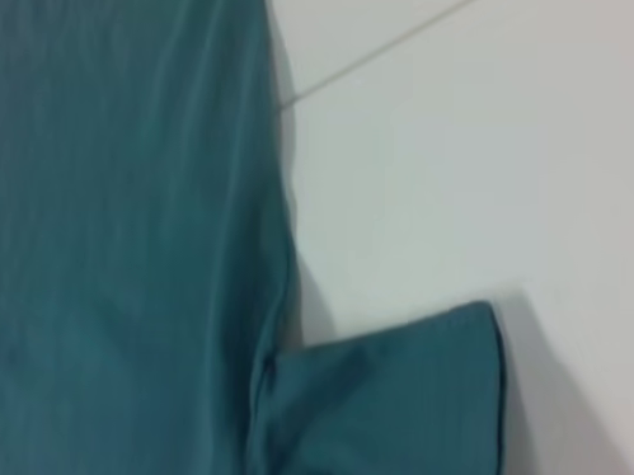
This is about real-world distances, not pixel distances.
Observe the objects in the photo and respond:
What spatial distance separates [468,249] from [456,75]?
0.252ft

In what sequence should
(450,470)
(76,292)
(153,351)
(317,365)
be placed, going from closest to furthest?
1. (450,470)
2. (317,365)
3. (153,351)
4. (76,292)

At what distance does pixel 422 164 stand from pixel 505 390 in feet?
0.311

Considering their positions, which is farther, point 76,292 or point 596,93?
point 76,292

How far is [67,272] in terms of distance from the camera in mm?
380

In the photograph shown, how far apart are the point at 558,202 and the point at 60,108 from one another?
302 millimetres

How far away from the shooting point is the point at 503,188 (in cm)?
27.1

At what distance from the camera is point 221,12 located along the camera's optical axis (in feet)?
1.311

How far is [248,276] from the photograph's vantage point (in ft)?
1.007

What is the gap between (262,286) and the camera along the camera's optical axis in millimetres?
302

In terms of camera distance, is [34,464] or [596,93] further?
[34,464]

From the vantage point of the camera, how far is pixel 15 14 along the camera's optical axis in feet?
1.718

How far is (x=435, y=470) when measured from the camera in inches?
9.34

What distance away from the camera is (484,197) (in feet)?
0.898

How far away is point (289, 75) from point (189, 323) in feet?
0.404

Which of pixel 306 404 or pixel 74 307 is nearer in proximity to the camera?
pixel 306 404

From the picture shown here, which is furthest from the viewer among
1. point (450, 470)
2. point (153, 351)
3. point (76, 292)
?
point (76, 292)

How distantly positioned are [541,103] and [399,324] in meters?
0.093

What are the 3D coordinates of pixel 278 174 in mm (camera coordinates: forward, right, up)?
(330, -16, 27)

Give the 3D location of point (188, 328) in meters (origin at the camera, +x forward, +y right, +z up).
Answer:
(0.319, -0.054, -0.038)

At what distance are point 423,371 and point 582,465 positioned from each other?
0.185 ft

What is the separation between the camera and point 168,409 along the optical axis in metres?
0.306

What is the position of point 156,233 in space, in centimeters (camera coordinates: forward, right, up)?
(35.7, -7.5, 0.2)
